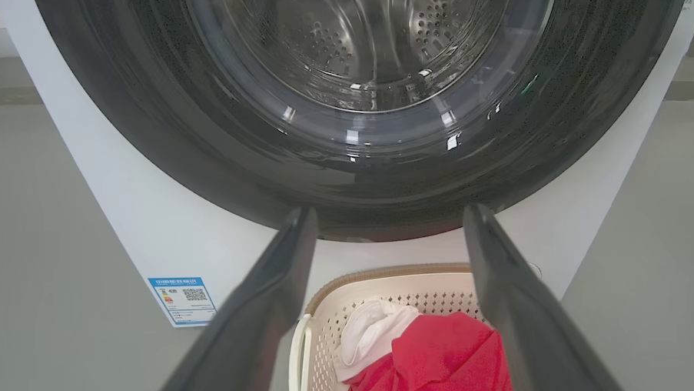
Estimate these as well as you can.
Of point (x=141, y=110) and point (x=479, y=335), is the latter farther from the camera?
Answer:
Yes
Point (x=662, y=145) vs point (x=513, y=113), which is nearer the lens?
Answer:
Point (x=513, y=113)
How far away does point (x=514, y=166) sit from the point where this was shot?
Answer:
14.0 in
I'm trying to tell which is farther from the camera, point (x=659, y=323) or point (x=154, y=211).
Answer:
Point (x=659, y=323)
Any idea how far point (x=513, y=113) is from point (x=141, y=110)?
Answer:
13.0 in
